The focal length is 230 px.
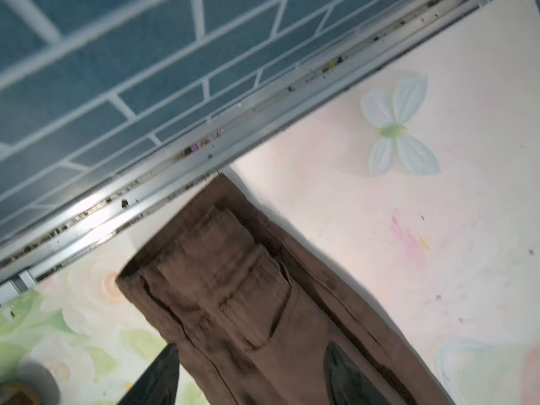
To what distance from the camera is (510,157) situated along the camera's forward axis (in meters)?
0.312

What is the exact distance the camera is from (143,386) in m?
0.063

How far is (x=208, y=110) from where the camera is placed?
244mm

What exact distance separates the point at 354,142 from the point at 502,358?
33.5cm

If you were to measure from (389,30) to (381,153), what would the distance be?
147 millimetres

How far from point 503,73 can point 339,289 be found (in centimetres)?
31.3

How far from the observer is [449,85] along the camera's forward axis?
292mm

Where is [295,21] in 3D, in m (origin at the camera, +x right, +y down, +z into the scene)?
(0.018, -0.132, 0.190)

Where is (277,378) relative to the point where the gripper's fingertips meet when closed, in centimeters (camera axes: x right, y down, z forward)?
(1.5, 9.4, 11.0)

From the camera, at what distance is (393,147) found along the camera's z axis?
0.902ft

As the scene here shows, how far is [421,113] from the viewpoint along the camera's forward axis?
0.283 meters

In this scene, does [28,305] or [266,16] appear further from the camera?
[28,305]

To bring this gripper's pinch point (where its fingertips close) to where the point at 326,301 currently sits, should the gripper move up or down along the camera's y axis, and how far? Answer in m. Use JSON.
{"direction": "down", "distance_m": 0.043}

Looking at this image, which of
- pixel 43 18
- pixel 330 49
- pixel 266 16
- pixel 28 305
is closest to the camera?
pixel 43 18

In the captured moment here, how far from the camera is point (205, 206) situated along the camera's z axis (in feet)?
0.705

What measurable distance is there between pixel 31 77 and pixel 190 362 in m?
0.223

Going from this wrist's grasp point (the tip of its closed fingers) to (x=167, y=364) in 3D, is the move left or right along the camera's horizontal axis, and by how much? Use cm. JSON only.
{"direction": "left", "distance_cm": 2.7}

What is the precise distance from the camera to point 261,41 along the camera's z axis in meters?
0.187

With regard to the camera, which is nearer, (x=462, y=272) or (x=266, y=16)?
(x=266, y=16)

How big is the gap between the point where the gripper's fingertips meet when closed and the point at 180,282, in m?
0.108

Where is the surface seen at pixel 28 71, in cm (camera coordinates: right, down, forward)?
(-10.3, -5.2, 9.2)

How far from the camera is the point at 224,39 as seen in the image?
156mm

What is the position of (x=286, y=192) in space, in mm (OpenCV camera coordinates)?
(16, -8, 246)

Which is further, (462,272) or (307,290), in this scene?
(462,272)

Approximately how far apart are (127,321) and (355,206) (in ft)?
0.872

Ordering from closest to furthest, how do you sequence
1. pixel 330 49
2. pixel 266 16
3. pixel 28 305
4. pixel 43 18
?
1. pixel 43 18
2. pixel 266 16
3. pixel 28 305
4. pixel 330 49

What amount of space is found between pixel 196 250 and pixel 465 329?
0.350 m
